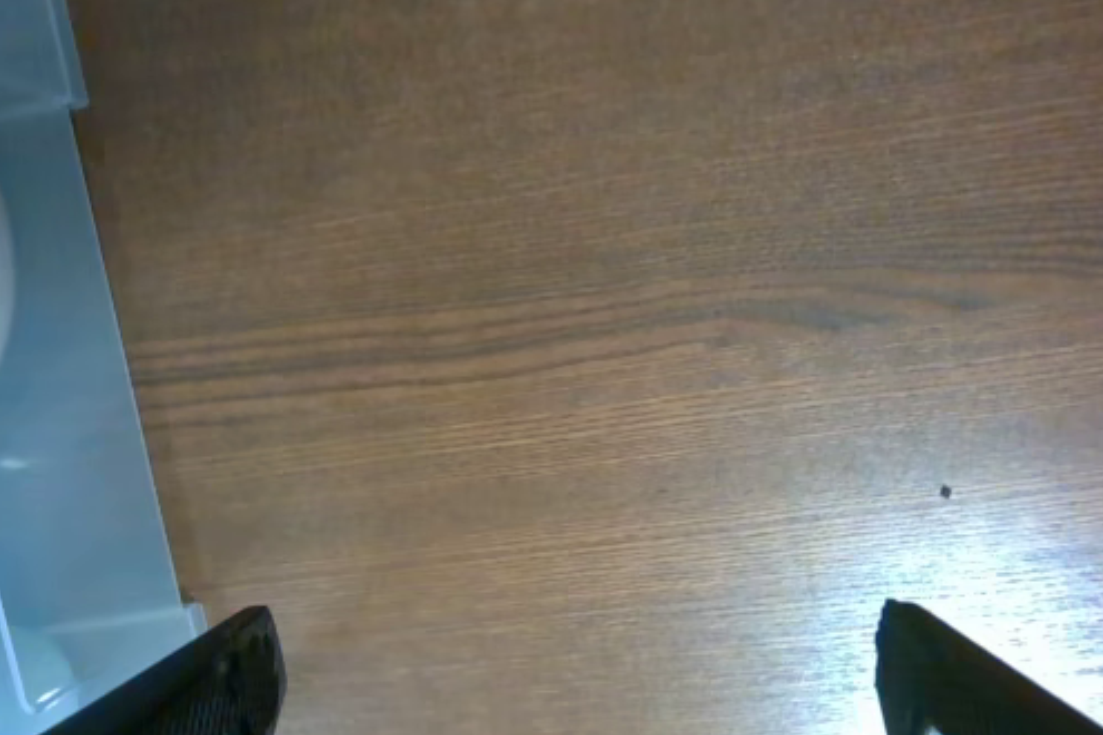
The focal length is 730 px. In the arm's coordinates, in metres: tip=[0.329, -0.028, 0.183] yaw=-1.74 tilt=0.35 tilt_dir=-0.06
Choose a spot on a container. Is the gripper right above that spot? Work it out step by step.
Container: pixel (21, 609)
Going straight down, the gripper lands at: (583, 432)
Gap right in the image ≈ -0.237 m
Gap up in the image ≈ -0.079 m
Image right, in the arm's axes = (cos(yaw), sin(yaw)) = (cos(-1.74), sin(-1.74)) = (-0.168, -0.986)
Image up, in the arm's axes = (-sin(yaw), cos(yaw)) = (0.986, -0.168)
Move = gap right × image right + gap up × image up = -0.237 × (-0.168, -0.986) + (-0.079) × (0.986, -0.168) = (-0.038, 0.247) m
Goal = tip + move = (0.329, -0.028) + (-0.038, 0.247) = (0.291, 0.219) m
Length of the move = √((-0.038)² + 0.247²) = 0.250 m
Lined up (within 0.02 m)? 0.250 ≥ 0.02, so no
